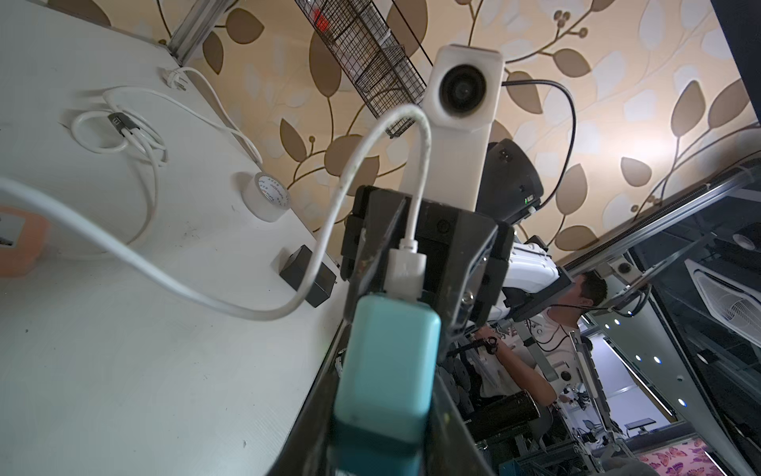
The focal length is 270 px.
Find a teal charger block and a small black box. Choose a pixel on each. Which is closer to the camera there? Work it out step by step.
Teal charger block: at (381, 404), depth: about 7.6 cm
Small black box: at (291, 273), depth: about 51.7 cm
Compare the depths: 7.6 < 51.7
Closer to the camera: teal charger block
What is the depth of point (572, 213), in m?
0.657
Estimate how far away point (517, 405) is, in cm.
69.4
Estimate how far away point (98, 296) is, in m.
0.282
